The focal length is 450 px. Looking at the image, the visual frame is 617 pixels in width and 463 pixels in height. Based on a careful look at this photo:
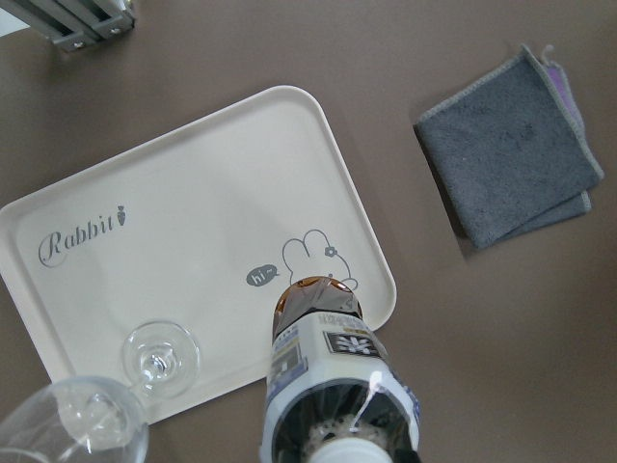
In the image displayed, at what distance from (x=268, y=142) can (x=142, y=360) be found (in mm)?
218

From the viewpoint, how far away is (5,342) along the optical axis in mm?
392

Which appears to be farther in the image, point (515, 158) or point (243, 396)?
point (243, 396)

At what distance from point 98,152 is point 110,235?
72 millimetres

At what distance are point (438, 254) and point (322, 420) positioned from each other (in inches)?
11.63

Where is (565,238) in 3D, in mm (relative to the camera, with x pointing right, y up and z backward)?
(221, -7, -385)

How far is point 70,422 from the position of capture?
243 millimetres

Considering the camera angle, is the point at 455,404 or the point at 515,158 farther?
the point at 455,404

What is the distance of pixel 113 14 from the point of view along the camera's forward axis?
34.5 centimetres

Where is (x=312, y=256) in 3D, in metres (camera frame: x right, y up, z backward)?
(0.003, -0.022, -0.385)

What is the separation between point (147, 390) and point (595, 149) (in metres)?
0.439

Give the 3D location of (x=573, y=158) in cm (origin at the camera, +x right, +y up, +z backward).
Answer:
(21.8, 5.9, -36.8)

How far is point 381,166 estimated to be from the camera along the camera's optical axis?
38.1 cm

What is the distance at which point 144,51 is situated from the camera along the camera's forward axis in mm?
374

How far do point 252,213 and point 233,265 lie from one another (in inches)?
1.88

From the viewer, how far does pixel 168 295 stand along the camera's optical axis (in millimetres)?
387

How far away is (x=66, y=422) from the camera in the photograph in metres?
0.243

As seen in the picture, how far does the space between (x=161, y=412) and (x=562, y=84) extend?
17.28 inches

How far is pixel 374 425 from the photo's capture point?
113mm

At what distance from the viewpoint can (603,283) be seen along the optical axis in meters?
0.387
